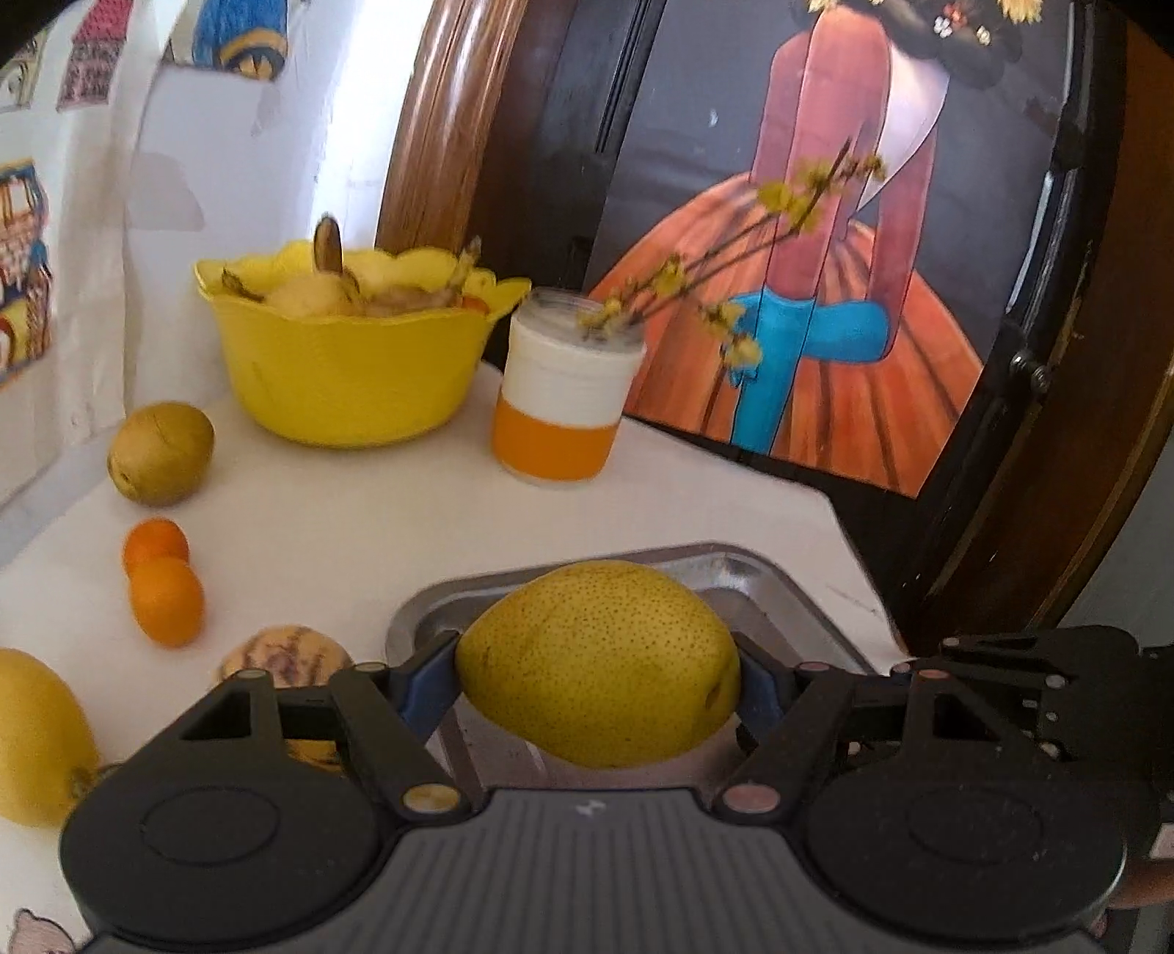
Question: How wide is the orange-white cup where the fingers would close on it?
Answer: Around 2.9 inches across.

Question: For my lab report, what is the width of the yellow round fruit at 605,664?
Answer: It's about 2.4 inches across.

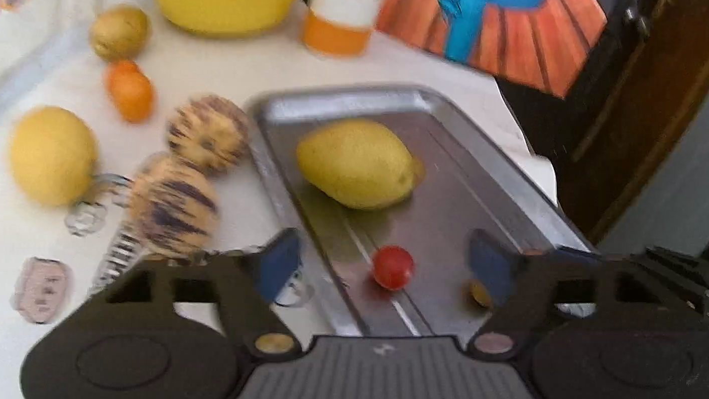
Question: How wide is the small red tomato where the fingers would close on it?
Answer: Around 0.9 inches across.

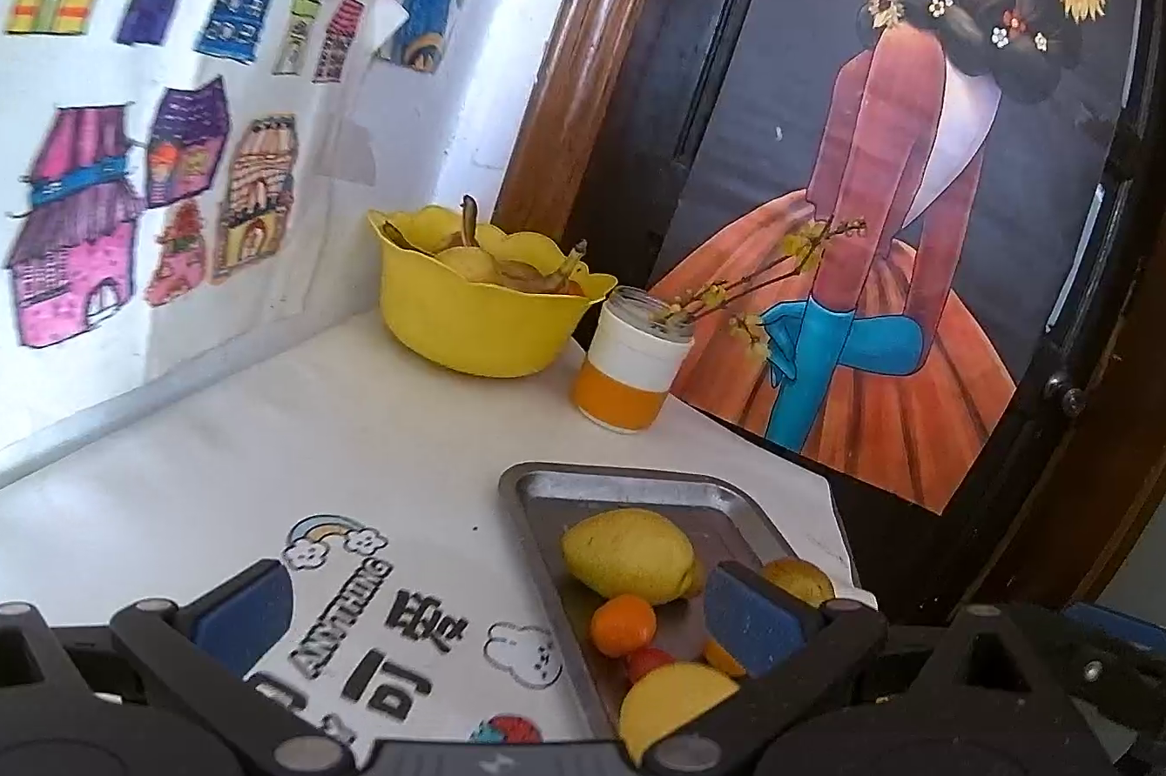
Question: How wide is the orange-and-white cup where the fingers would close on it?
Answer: Around 2.9 inches across.

